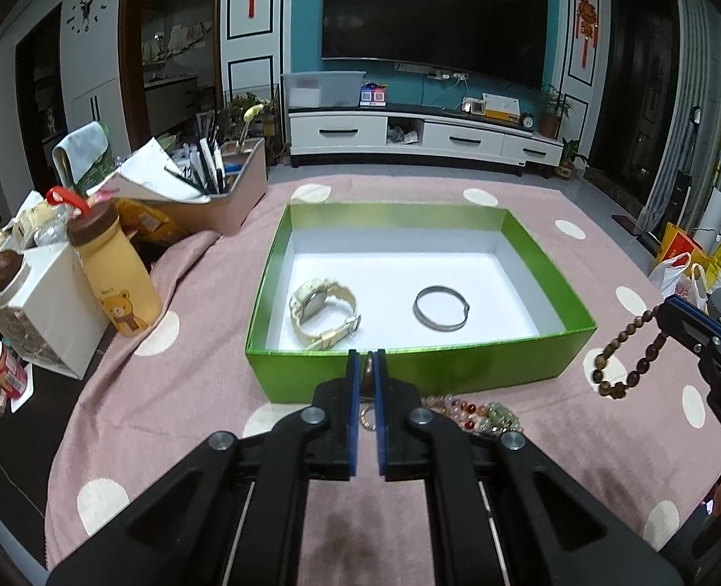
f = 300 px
1. How far from the camera would you say the spot at pixel (x=390, y=90) is?
1.708 m
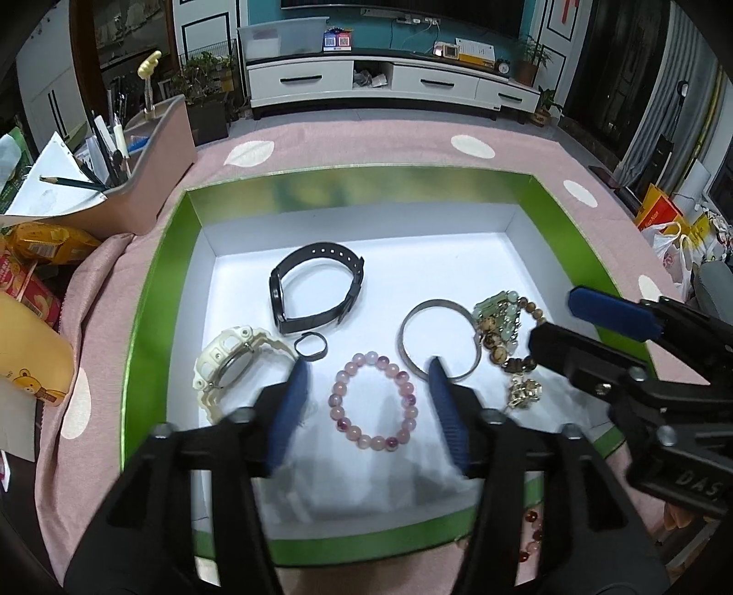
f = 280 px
2. How far from the camera would you say the spot at pixel (x=465, y=431) is?
0.073 m
